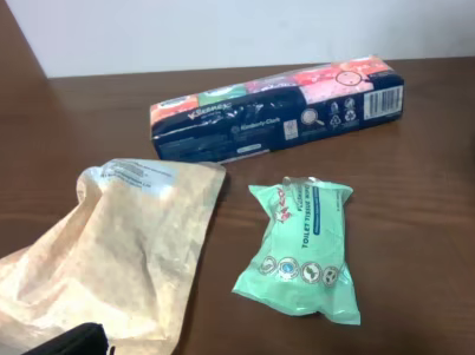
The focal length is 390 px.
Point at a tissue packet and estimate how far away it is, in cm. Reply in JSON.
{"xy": [267, 114], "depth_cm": 38.7}
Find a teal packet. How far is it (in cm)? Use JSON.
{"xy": [294, 280], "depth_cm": 24.7}
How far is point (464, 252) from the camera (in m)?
0.291
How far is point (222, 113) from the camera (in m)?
0.380
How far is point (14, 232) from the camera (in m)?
0.361
